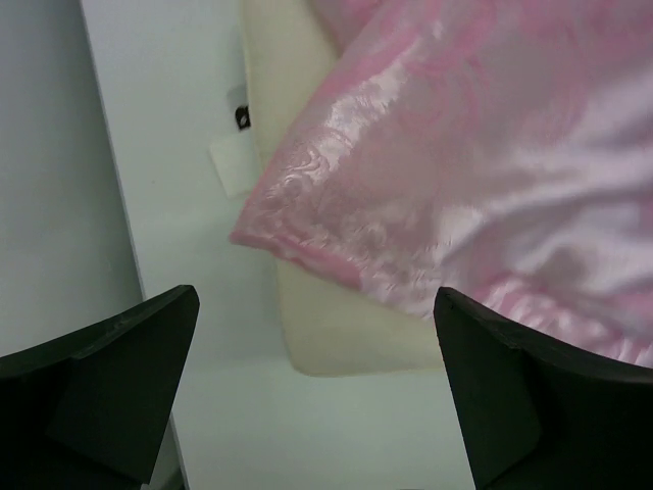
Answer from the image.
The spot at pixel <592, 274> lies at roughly 29.4 cm from the camera.
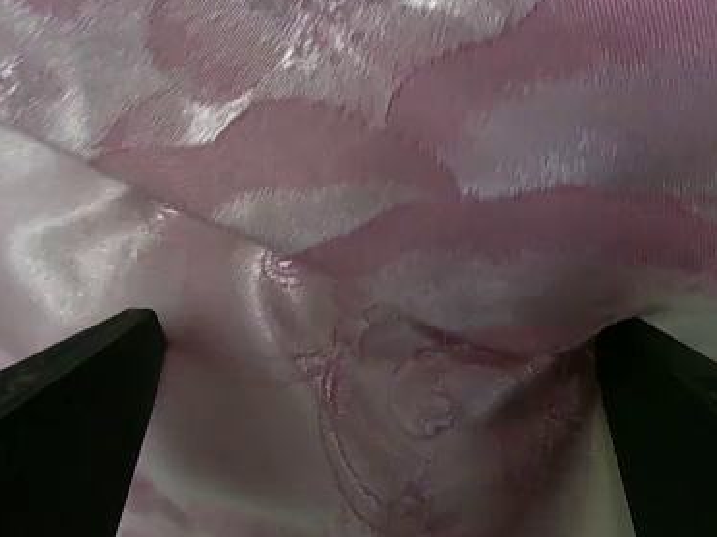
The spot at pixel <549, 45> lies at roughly 10.8 cm from the camera.
